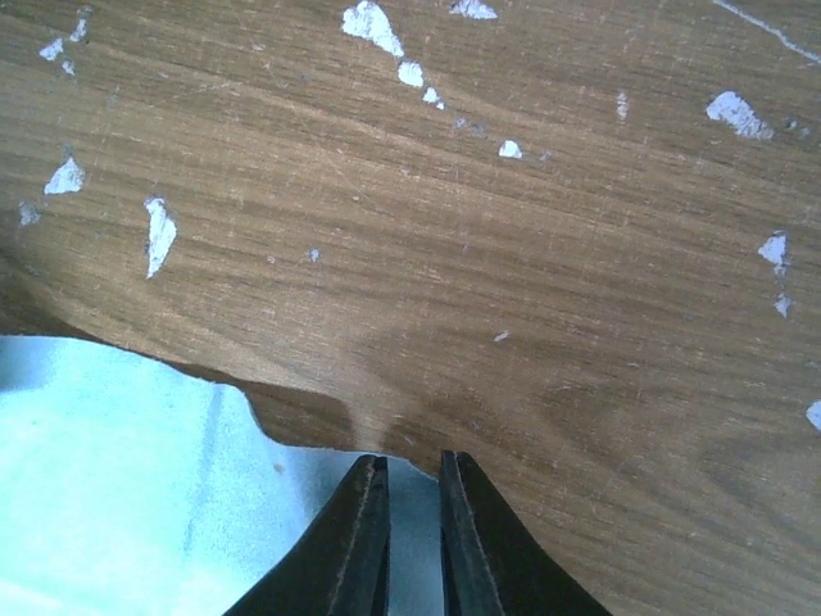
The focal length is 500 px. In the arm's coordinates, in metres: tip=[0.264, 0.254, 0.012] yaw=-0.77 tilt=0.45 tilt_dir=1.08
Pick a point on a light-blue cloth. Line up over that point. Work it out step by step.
Light-blue cloth: at (146, 503)
Where the gripper would land: (415, 480)
Offset right in the picture ≈ -0.057 m
Offset up in the picture ≈ -0.008 m
Picture right, in the arm's axes = (cos(yaw), sin(yaw)) = (cos(-0.77), sin(-0.77)) = (0.718, -0.696)
Picture up, in the arm's axes = (-sin(yaw), cos(yaw)) = (0.696, 0.718)
Move = offset right × picture right + offset up × picture up = -0.057 × (0.718, -0.696) + (-0.008) × (0.696, 0.718) = (-0.046, 0.034) m
New position = tip + move = (0.264, 0.254) + (-0.046, 0.034) = (0.218, 0.288) m
Distance to move = √((-0.046)² + 0.034²) = 0.057 m
Lined up before the move (within 0.02 m)? 0.057 ≥ 0.02, so no
